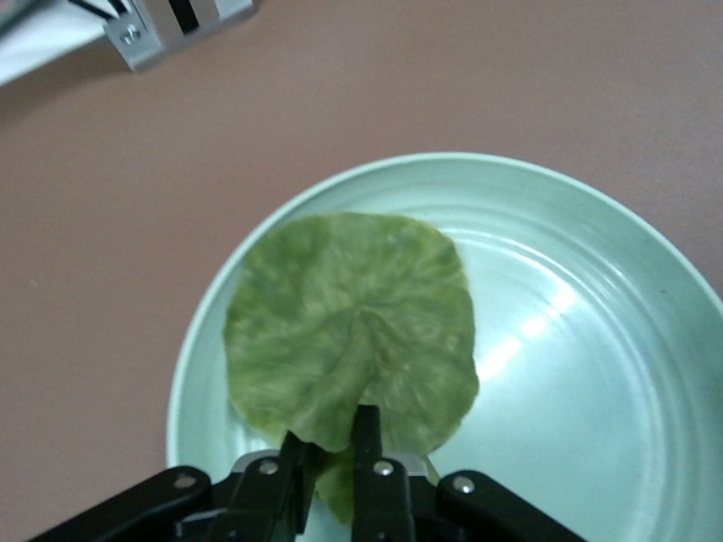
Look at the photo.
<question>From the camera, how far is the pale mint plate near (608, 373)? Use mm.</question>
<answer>About 179 mm.</answer>
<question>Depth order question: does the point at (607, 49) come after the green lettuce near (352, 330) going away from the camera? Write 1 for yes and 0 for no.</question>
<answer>1</answer>
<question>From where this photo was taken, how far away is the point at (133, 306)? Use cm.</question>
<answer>About 21 cm.</answer>
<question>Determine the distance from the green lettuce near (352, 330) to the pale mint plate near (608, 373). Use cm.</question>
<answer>About 10 cm.</answer>
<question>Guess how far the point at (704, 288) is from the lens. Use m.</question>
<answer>About 0.17 m.</answer>
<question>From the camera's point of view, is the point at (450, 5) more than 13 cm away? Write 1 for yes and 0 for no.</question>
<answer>1</answer>
